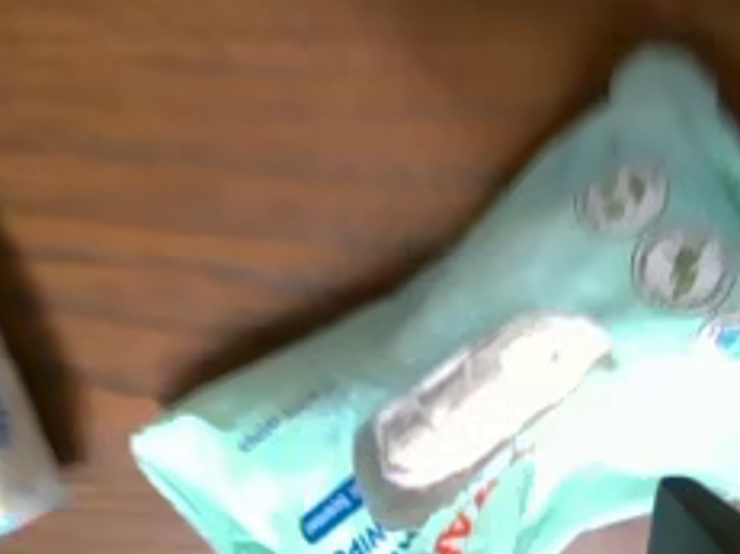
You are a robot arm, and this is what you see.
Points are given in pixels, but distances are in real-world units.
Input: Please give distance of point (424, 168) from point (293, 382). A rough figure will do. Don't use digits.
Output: forty-nine millimetres
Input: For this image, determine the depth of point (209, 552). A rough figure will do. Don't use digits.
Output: two hundred fourteen millimetres
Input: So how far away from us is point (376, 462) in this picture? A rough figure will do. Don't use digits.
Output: one hundred sixty-eight millimetres
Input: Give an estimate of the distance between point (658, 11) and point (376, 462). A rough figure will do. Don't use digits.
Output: ninety-three millimetres
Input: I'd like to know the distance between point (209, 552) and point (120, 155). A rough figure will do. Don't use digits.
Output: eighty-three millimetres
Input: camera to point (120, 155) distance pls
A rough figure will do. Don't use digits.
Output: two hundred nine millimetres
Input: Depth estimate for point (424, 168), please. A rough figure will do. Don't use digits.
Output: one hundred ninety-seven millimetres
